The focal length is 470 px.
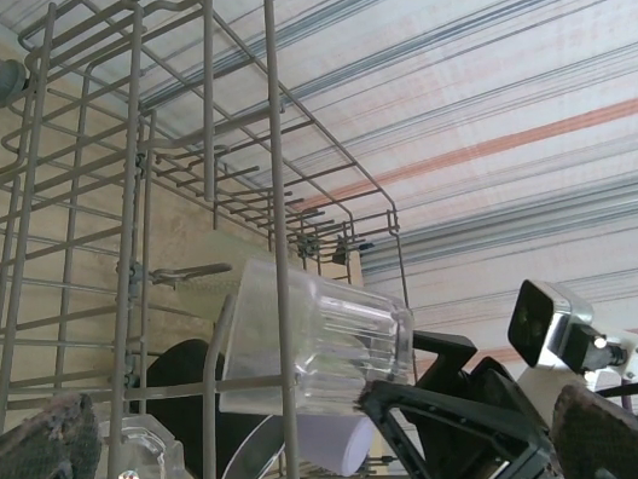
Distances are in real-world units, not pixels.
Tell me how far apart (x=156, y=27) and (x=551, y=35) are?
389 mm

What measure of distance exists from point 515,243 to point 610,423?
92.8cm

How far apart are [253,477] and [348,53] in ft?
1.31

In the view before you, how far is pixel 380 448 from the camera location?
33.98 inches

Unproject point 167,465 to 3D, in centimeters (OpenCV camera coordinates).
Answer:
(-8.0, 11.9, 24.5)

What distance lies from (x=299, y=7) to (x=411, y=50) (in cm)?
13.2

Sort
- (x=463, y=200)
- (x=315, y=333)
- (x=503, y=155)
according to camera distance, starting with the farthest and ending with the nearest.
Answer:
(x=463, y=200), (x=503, y=155), (x=315, y=333)

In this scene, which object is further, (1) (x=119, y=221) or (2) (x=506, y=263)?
(2) (x=506, y=263)

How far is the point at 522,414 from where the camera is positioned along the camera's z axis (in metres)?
0.23

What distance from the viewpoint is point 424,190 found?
2.669 feet

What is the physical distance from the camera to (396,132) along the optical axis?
63.3cm

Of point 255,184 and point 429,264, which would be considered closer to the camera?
point 255,184

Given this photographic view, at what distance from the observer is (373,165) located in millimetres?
711

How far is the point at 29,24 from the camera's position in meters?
0.39

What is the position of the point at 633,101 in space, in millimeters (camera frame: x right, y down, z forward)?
(407, -179, 609)

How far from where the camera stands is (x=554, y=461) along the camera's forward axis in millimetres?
216

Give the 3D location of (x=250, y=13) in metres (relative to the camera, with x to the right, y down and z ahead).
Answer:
(-0.061, -0.200, 0.420)

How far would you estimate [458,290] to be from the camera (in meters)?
0.96

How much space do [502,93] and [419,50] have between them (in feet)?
0.48

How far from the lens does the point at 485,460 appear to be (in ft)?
0.73

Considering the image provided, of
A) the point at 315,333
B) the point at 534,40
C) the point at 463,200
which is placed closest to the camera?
the point at 315,333

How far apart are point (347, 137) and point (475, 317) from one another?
50.5 cm

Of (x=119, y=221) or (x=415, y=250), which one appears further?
(x=415, y=250)
